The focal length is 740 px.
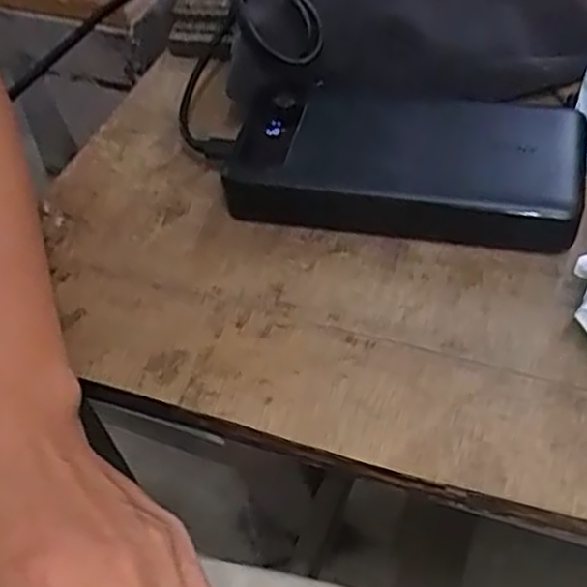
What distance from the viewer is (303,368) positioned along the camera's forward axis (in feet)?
0.95

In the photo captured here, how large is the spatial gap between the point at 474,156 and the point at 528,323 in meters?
0.08

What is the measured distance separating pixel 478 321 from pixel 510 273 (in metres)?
0.03

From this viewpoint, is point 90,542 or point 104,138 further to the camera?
point 104,138

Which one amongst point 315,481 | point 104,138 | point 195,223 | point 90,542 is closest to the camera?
point 90,542

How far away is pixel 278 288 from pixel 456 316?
0.08m

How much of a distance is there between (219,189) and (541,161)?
0.480 ft

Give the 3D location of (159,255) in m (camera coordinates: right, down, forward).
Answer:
(-0.059, -0.016, 0.337)

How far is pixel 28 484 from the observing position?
0.23 m

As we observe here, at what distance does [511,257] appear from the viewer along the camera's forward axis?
31.5 centimetres

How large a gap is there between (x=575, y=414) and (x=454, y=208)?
0.330 ft

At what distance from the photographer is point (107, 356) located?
30.3cm

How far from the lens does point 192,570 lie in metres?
0.24

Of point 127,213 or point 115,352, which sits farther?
point 127,213

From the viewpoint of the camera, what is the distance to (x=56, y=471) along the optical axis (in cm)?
23.7

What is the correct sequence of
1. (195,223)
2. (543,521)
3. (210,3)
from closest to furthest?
(543,521) → (195,223) → (210,3)

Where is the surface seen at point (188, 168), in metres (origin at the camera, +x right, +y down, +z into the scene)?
(-0.051, -0.060, 0.374)

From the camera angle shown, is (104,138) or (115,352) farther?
(104,138)

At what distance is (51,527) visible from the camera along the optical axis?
0.21 metres

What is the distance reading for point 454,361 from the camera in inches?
11.21

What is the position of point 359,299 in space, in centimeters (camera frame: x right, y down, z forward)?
(2.8, 0.3, 31.0)

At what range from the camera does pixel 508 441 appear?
0.26 m

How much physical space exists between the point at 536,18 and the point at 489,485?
24.9 cm
